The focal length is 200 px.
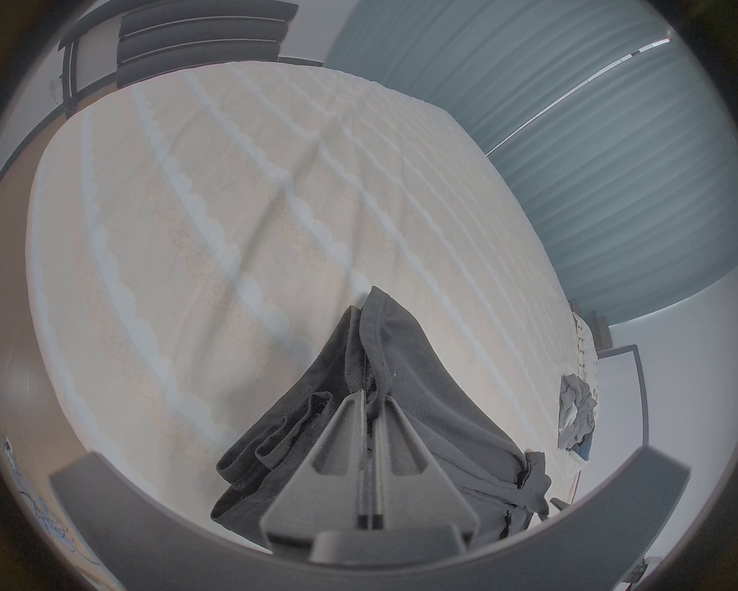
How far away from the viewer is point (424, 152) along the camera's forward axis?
1.160 feet

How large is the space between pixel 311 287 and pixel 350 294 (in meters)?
0.034

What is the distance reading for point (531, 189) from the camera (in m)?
0.997

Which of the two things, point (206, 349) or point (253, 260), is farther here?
point (253, 260)

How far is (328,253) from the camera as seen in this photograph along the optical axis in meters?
0.165

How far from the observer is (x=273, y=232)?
0.472 ft

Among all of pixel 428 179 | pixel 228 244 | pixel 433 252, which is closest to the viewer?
pixel 228 244

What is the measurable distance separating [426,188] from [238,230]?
11.13 inches

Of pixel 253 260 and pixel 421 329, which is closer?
pixel 253 260

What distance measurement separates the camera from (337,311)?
155 mm

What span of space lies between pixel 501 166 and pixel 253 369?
1611 mm

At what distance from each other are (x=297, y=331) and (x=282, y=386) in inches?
1.54

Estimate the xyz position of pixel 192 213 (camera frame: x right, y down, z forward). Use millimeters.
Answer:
(-130, -60, 112)

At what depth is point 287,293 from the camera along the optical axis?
0.138 meters

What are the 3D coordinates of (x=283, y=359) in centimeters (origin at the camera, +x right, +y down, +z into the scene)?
(-5.6, 4.3, 12.3)

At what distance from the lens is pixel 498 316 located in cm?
29.5

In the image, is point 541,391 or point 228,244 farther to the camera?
point 541,391

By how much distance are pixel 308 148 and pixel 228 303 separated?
0.616 ft

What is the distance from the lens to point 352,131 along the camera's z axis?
0.248 m

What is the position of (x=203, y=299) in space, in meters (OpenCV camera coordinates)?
(-0.104, 0.002, 0.105)

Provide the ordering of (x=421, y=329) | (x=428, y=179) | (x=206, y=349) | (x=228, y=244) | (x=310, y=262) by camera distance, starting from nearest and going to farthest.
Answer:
(x=206, y=349) → (x=228, y=244) → (x=310, y=262) → (x=421, y=329) → (x=428, y=179)

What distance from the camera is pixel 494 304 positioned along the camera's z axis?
0.298m

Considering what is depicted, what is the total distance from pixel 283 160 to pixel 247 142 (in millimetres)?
47
